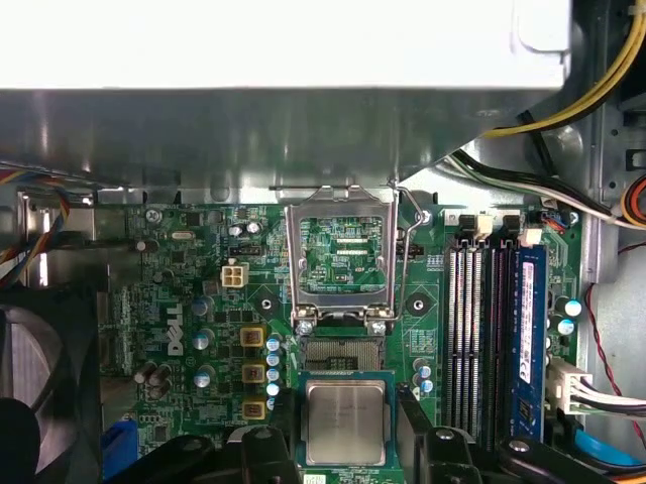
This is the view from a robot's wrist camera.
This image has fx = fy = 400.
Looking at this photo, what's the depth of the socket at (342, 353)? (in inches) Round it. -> around 8 in
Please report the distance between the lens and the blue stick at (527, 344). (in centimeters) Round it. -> around 18 cm
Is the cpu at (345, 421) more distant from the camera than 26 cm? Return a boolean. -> false
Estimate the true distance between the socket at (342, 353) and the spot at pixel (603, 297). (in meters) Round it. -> around 0.14 m
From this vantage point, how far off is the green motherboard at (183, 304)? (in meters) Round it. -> around 0.20 m
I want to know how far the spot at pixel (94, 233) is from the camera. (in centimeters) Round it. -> around 17 cm
